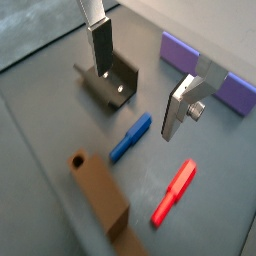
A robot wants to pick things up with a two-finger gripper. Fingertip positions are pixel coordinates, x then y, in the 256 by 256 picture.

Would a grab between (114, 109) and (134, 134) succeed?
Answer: No

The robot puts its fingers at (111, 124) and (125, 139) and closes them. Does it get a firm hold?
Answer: No

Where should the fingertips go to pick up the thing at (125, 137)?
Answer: [[123, 130], [138, 148]]

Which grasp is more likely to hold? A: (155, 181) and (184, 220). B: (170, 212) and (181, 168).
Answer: A

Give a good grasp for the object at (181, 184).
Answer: [[162, 181], [184, 207]]

